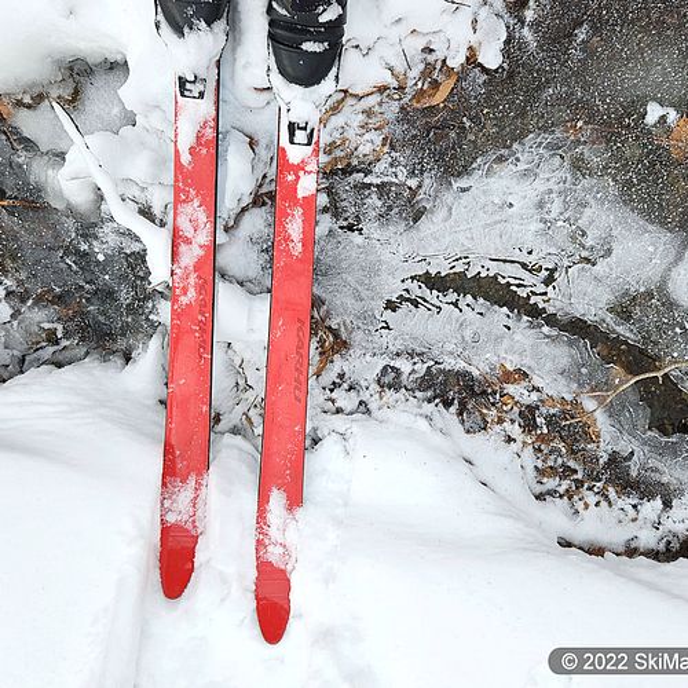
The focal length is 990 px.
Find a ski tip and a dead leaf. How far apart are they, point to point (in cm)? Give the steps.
Ski tip: at (176, 559), depth ≈ 147.3 cm
Dead leaf: at (436, 88), depth ≈ 149.6 cm
Difference across the image ≈ 80.4 cm
Depth difference = 149.6 - 147.3 = 2.3 cm
Distance = sqrt(difference across the image^2 + depth difference^2) = sqrt(80.4^2 + 2.3^2) = 80.4 cm
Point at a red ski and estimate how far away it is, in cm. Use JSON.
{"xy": [189, 337], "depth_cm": 147.3}
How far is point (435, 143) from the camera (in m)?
1.531
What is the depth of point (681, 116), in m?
1.487
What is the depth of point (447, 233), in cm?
155.9
